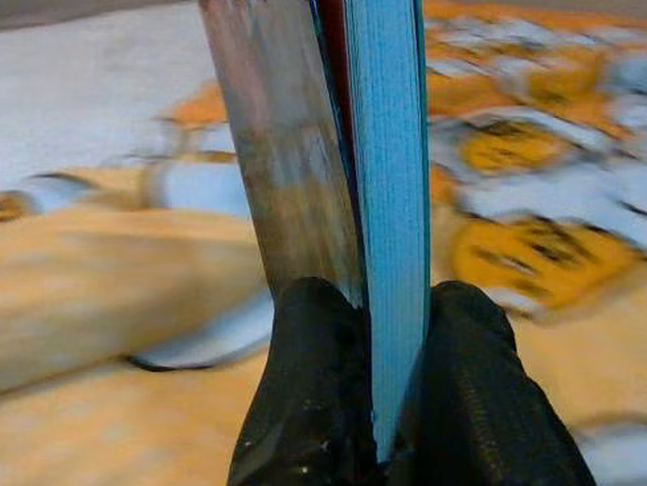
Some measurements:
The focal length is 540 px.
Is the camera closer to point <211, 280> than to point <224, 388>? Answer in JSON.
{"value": false}

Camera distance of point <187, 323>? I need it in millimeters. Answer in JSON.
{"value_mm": 310}

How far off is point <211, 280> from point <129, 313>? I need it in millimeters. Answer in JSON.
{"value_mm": 48}

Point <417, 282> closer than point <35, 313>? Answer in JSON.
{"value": true}

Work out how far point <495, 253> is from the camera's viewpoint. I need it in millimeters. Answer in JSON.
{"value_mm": 355}

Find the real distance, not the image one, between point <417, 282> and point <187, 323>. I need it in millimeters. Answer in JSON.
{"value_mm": 260}

